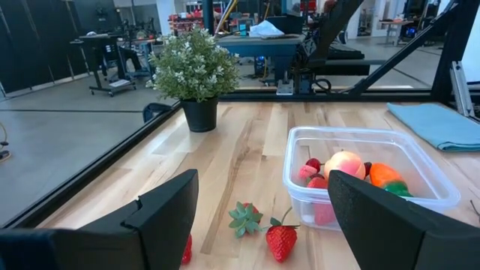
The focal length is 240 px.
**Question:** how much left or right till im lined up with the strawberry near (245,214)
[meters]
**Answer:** Just about 0.006 m left.

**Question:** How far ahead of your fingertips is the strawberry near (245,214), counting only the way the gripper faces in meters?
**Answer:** 0.153 m from the fingertips.

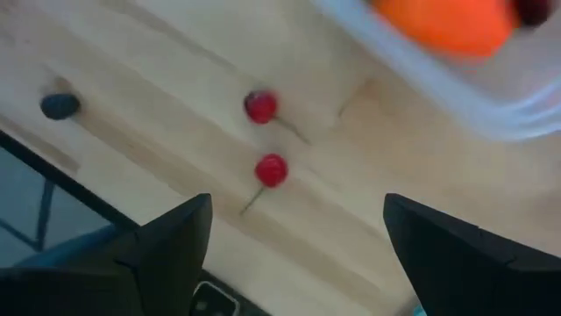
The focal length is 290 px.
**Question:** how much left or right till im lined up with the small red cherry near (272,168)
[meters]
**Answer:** Just about 0.016 m left.

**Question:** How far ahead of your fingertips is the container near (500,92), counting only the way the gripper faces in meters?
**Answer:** 0.070 m from the fingertips.

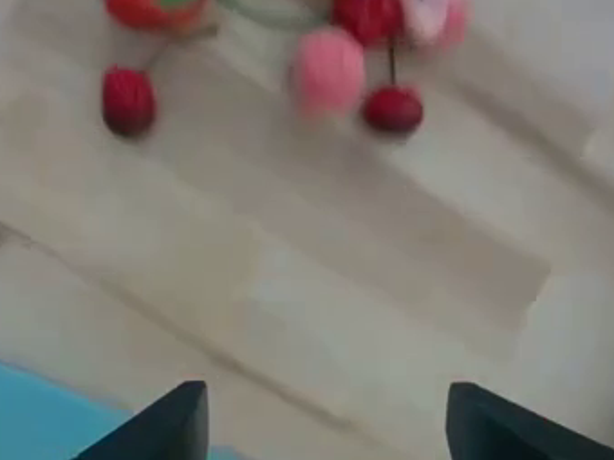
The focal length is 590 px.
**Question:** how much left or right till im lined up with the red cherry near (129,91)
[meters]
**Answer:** Just about 0.062 m left.

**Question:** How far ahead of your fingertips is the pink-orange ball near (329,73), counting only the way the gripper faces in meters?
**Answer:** 0.114 m from the fingertips.

